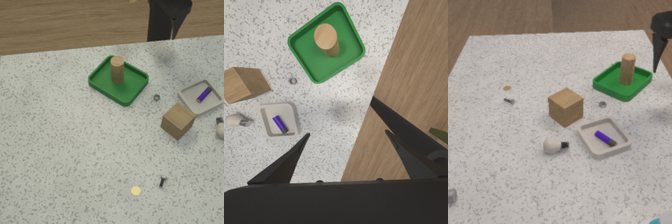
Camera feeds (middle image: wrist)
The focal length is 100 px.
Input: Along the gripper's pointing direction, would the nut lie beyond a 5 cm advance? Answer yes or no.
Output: yes
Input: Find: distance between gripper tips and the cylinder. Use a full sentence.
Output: The separation between the fingertips and the cylinder measures 14 cm.
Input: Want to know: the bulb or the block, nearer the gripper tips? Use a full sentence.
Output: Checking the bulb against the block, the one nearer my gripper is the block.
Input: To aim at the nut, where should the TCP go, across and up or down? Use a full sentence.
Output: The alignment correction needed for the nut in the gripper's frame is 13 cm to the left and 6 cm up.
